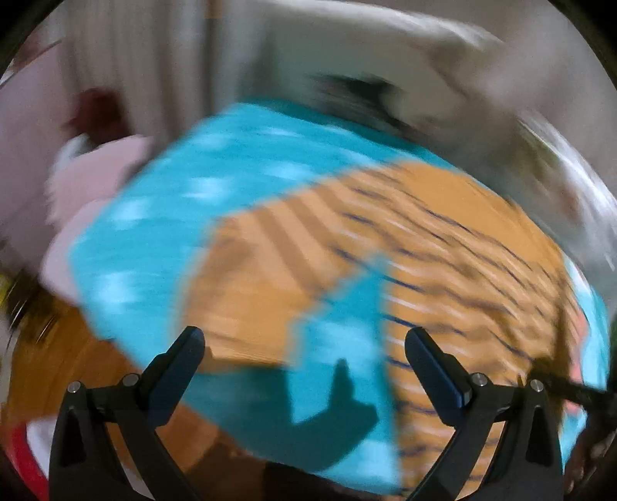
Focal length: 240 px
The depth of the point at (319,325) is 20.7 cm.
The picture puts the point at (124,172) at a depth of 51.8 cm.
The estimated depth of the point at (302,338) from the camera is 19.9 cm.
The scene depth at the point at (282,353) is 19.1 cm.
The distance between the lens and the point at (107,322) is 17.8 cm.
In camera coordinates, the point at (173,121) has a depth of 61.0 cm.
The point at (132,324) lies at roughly 18.2 cm from the camera.
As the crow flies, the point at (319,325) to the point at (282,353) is 4.2 cm.
